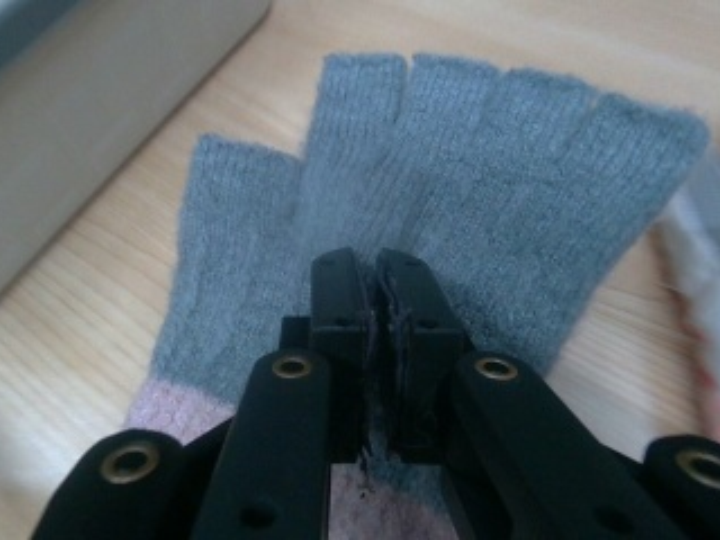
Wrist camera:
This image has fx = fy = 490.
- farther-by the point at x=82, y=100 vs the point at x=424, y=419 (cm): 10.6
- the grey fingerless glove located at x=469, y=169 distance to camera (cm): 12.0
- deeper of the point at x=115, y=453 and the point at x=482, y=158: point at x=482, y=158
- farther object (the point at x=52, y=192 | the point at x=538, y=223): point at x=52, y=192
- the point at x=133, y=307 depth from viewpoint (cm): 19.1
